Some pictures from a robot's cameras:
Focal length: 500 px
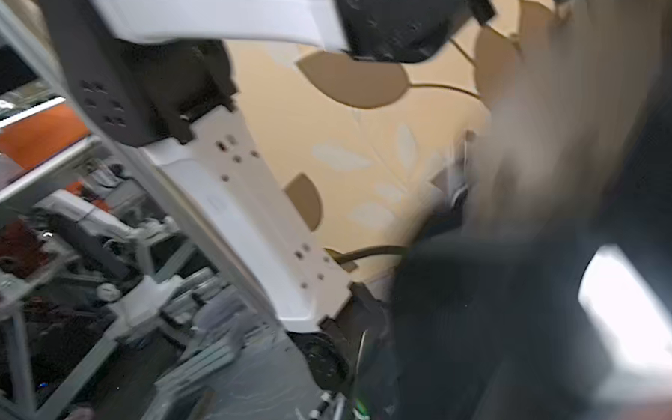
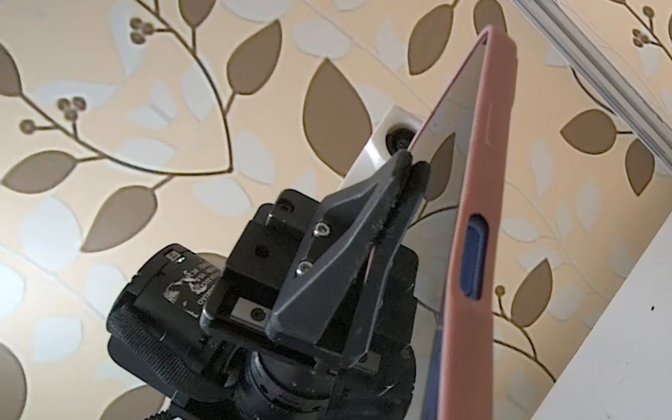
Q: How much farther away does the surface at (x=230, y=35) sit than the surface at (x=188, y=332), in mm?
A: 508 mm
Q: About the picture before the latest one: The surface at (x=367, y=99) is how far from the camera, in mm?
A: 766 mm
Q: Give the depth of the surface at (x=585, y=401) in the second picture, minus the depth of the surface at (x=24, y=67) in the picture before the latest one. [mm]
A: -428 mm
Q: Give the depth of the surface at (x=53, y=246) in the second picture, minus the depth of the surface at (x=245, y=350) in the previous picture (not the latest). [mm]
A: -182 mm
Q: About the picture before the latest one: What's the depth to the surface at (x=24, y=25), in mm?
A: 784 mm
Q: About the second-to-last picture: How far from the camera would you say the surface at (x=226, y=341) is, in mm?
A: 992 mm
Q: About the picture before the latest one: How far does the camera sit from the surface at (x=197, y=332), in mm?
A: 1215 mm
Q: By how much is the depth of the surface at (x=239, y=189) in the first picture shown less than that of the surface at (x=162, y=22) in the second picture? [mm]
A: 355 mm
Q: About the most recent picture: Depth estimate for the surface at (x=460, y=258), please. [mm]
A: 96 mm
